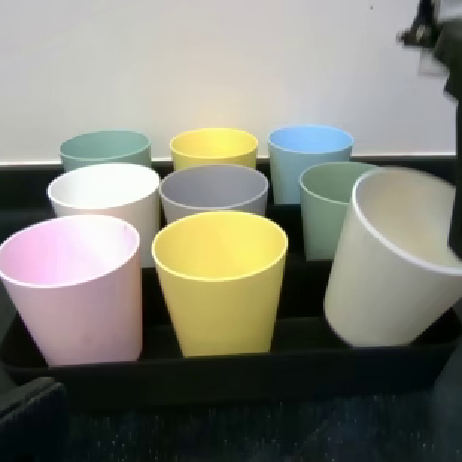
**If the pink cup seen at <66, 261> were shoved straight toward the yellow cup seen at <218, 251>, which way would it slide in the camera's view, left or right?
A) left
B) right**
B

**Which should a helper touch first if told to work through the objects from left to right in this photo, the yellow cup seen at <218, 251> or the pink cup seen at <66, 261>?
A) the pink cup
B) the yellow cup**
A

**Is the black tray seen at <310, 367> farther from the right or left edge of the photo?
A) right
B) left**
B

